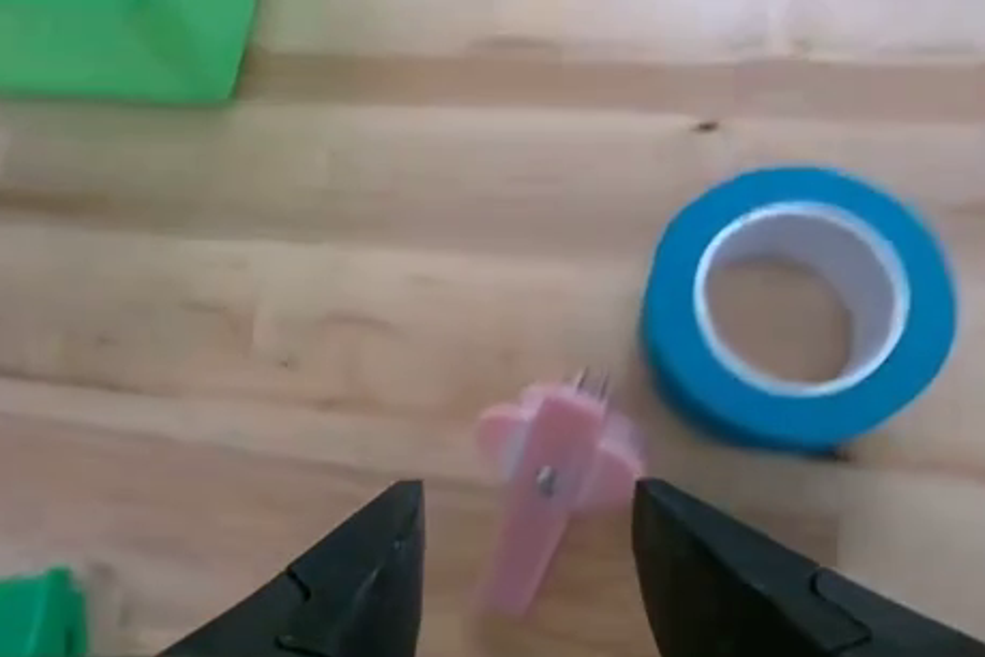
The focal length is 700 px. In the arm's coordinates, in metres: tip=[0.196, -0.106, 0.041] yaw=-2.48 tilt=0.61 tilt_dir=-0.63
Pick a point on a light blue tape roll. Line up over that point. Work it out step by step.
Light blue tape roll: at (799, 213)
Spot straight below the gripper: (565, 519)
Offset right in the picture ≈ 0.053 m
Offset up in the picture ≈ 0.063 m
Picture right, in the arm's axes = (cos(yaw), sin(yaw)) = (cos(-2.48), sin(-2.48)) = (-0.789, -0.614)
Picture up, in the arm's axes = (-sin(yaw), cos(yaw)) = (0.614, -0.789)
Move = offset right · picture right + offset up · picture up = 0.053 · (-0.789, -0.614) + 0.063 · (0.614, -0.789) = (-0.003, -0.082) m
Target = tip + move = (0.196, -0.106) + (-0.003, -0.082) = (0.193, -0.188) m
Length of the move = √((-0.003)² + (-0.082)²) = 0.082 m
Already lined up (within 0.02 m)? 0.082 ≥ 0.02, so no
